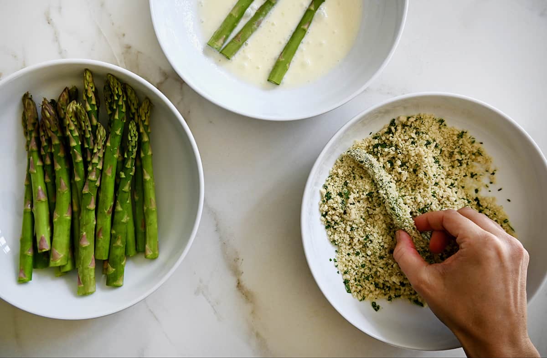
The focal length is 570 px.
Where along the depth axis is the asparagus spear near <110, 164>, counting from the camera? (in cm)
45.5 centimetres
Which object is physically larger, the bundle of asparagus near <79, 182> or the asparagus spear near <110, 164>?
The bundle of asparagus
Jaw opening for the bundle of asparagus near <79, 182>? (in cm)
10.3 centimetres
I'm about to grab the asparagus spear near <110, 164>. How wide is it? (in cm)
1.0 centimetres
